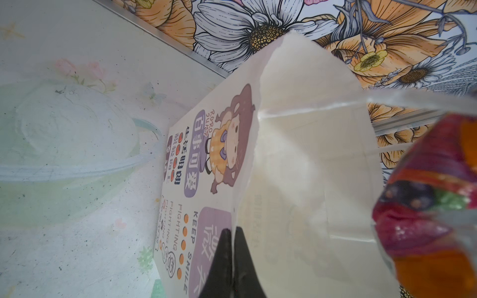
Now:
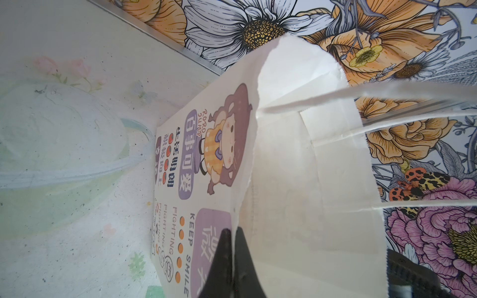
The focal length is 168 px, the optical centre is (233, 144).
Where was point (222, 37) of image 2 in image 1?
[229, 41]
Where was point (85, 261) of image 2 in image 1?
[98, 252]
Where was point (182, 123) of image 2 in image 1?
[191, 122]
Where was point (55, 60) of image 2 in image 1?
[73, 62]
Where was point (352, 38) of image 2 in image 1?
[357, 43]
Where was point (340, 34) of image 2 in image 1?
[345, 39]
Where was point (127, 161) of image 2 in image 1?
[138, 159]
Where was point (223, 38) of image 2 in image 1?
[230, 42]
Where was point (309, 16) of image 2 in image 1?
[315, 21]
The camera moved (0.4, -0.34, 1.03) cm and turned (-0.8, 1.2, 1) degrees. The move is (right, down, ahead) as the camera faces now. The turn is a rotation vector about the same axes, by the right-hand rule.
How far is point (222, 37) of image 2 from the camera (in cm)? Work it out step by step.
In image 1: (229, 41)
Lens distortion: small, but non-square pixels can throw off triangulation
Estimated depth ≈ 39.9 cm
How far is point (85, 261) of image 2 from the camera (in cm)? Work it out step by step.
In image 1: (98, 252)
Lens distortion: small, but non-square pixels can throw off triangulation
Estimated depth ≈ 22.5 cm
